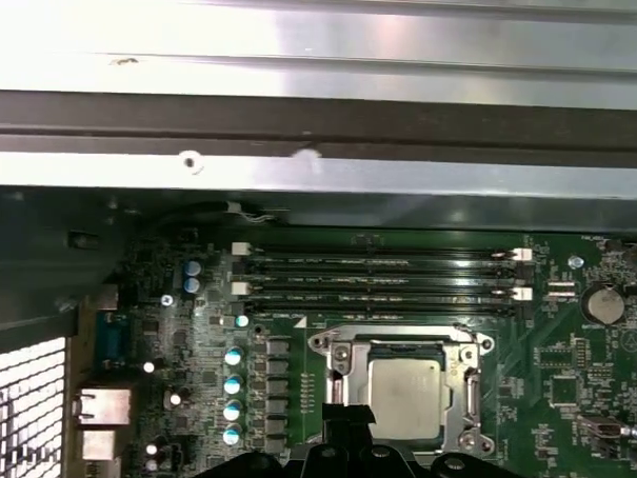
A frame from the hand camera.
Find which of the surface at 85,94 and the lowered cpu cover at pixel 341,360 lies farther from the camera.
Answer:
The lowered cpu cover at pixel 341,360.
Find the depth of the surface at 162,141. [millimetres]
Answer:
82 mm.
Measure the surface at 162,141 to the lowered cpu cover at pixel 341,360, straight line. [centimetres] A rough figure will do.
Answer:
17 cm.
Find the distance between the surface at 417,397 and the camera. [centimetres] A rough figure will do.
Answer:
22 cm.
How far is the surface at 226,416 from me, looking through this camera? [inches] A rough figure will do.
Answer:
8 in.
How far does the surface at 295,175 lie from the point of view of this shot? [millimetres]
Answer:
83 mm.
